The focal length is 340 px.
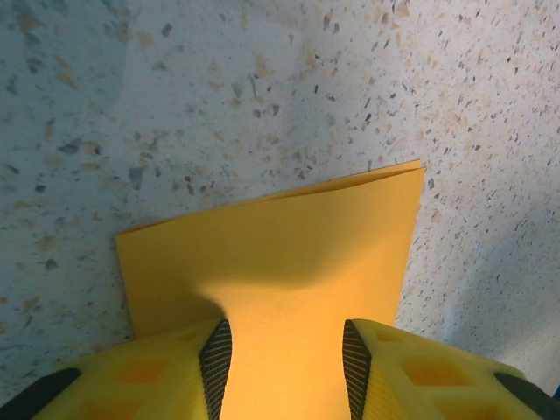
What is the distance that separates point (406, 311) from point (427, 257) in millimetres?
26

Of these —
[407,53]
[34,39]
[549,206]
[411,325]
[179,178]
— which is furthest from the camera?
[549,206]

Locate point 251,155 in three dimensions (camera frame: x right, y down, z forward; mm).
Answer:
(-7, -12, 79)

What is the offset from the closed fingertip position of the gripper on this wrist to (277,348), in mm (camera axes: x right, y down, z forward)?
(-2, 10, 16)

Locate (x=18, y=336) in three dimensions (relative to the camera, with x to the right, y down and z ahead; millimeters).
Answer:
(-50, 24, 65)

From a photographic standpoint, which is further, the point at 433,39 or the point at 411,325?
the point at 411,325

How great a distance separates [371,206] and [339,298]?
0.03 metres

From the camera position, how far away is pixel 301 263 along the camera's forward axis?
10.0 cm

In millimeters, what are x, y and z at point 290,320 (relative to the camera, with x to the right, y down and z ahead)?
(3, 35, 107)

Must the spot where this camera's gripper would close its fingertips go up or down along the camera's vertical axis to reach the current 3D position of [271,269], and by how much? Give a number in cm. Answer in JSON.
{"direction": "up", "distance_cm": 1.8}

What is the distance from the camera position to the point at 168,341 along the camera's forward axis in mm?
74

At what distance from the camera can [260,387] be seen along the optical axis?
11.1 cm

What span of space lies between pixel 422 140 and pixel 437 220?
39 millimetres

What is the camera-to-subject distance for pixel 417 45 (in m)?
0.10

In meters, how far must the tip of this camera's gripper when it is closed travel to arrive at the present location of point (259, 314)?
0.01

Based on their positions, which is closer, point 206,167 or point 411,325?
point 206,167

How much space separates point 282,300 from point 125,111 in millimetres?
67

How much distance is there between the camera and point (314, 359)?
123 millimetres

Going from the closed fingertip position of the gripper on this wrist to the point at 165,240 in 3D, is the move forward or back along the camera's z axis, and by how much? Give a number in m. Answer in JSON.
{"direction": "back", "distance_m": 0.019}

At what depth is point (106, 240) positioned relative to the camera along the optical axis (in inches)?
2.66

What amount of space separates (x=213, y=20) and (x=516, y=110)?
13.3 cm

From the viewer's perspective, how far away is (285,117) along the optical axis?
80mm

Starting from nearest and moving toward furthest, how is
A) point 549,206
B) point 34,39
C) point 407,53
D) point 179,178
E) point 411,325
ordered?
point 34,39 → point 179,178 → point 407,53 → point 411,325 → point 549,206

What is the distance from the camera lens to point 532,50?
12.9 centimetres

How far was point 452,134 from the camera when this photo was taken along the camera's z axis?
12.0 centimetres

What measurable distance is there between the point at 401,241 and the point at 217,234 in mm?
74
